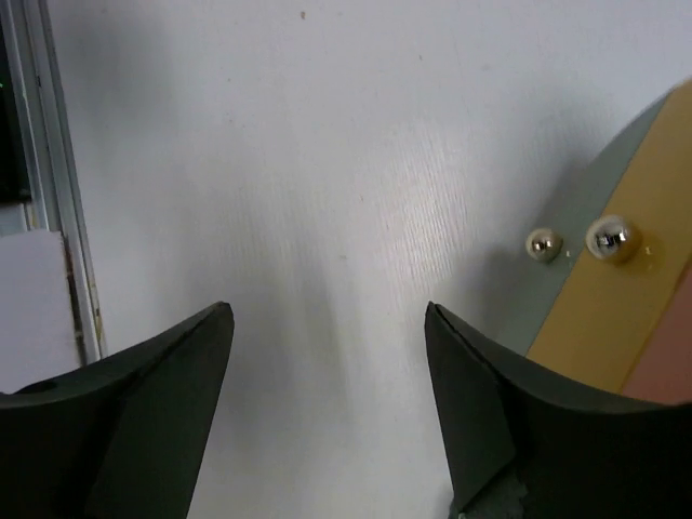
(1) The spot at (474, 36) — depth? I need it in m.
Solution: about 0.337 m
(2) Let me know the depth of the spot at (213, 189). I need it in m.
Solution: about 0.343 m
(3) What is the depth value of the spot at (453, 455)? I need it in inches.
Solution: about 4.5 in
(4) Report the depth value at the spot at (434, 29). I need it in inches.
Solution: about 13.3 in
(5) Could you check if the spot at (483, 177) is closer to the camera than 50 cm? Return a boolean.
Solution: true
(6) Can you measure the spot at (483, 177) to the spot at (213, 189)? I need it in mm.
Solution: about 218 mm
